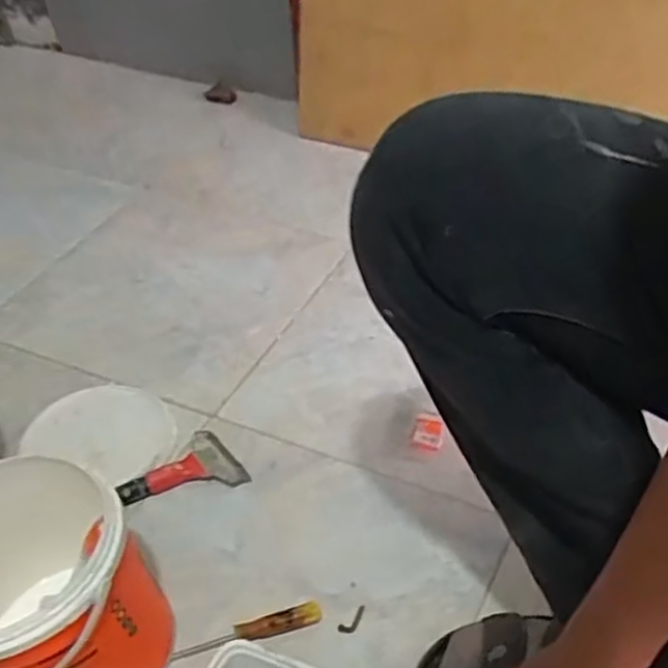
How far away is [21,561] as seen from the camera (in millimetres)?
759

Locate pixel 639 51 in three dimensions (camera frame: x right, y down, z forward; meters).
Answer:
(0.504, -0.458, 1.302)

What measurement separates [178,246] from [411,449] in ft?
1.804

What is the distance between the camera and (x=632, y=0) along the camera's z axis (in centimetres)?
119.4

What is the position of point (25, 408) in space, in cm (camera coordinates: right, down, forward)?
(-37.7, 9.6, 99.1)

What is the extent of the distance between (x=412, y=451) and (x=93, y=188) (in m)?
0.813

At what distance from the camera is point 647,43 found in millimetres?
1279

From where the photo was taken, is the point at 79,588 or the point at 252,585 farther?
the point at 252,585

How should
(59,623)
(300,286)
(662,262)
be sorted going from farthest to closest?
(300,286)
(59,623)
(662,262)

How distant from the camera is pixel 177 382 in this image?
1.012m

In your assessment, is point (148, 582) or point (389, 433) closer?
point (148, 582)

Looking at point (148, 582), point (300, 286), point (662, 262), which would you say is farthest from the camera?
point (300, 286)

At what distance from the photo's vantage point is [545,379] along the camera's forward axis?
0.499m

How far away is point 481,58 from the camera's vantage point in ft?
4.223

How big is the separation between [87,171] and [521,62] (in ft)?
2.497

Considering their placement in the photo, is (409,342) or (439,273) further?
(409,342)

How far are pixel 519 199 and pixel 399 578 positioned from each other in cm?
46.1

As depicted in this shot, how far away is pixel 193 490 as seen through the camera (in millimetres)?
880

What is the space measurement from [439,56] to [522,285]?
2.989ft

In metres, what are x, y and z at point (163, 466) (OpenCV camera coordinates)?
(-0.190, 0.151, 0.881)

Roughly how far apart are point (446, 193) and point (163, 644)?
0.489m

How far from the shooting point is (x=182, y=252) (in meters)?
1.236

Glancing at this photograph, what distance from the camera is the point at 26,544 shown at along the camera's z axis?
750 mm
